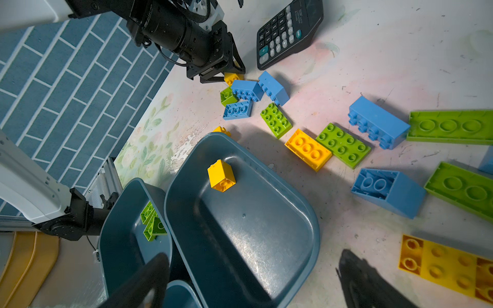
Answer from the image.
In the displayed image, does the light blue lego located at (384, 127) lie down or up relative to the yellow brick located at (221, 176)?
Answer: Up.
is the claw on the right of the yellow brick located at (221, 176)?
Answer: Yes.
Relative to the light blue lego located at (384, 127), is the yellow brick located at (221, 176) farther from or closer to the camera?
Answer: Farther.
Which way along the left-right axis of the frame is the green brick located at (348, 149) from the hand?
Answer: Right.
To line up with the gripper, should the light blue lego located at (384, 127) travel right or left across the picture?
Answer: Left.
